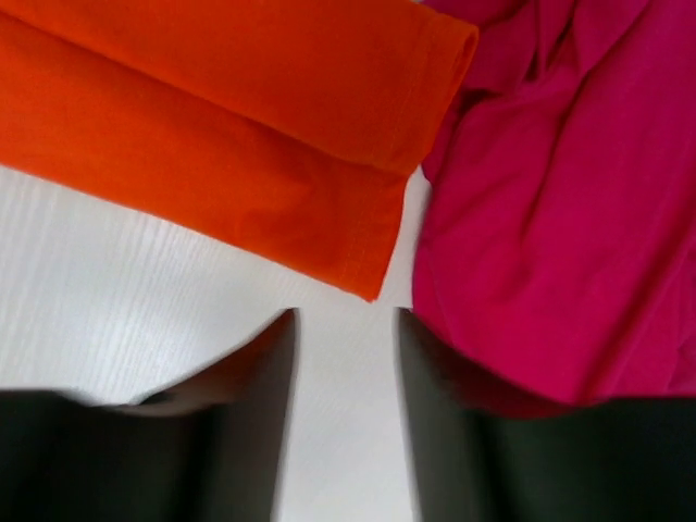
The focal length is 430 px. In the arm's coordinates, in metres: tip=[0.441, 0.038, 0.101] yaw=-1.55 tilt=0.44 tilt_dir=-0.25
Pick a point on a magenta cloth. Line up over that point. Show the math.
Magenta cloth: at (555, 274)
Spot straight below the gripper: (332, 252)
Gap right in the picture ~ 0.121 m
Gap up in the picture ~ -0.026 m
Picture right, in the arm's axes = (cos(yaw), sin(yaw)) = (cos(-1.55), sin(-1.55)) = (0.021, -1.000)
Picture up, in the arm's axes = (-sin(yaw), cos(yaw)) = (1.000, 0.021)
Move = gap right * picture right + gap up * picture up = 0.121 * (0.021, -1.000) + (-0.026) * (1.000, 0.021) = (-0.023, -0.122) m
Target = tip + move = (0.441, 0.038) + (-0.023, -0.122) = (0.418, -0.084) m
Length of the move = sqrt((-0.023)**2 + (-0.122)**2) = 0.124 m
Lined up to begin with (within 0.02 m)? 0.124 >= 0.02, so no
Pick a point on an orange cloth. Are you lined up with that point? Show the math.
Orange cloth: at (269, 125)
Spot straight below the gripper: (332, 252)
Gap right in the picture ~ -0.025 m
Gap up in the picture ~ 0.057 m
Picture right, in the arm's axes = (cos(yaw), sin(yaw)) = (cos(-1.55), sin(-1.55)) = (0.021, -1.000)
Picture up, in the arm's axes = (-sin(yaw), cos(yaw)) = (1.000, 0.021)
Move = gap right * picture right + gap up * picture up = -0.025 * (0.021, -1.000) + 0.057 * (1.000, 0.021) = (0.056, 0.026) m
Target = tip + move = (0.441, 0.038) + (0.056, 0.026) = (0.497, 0.064) m
Length of the move = sqrt(0.056**2 + 0.026**2) = 0.062 m
Lined up (within 0.02 m)? 0.062 >= 0.02, so no
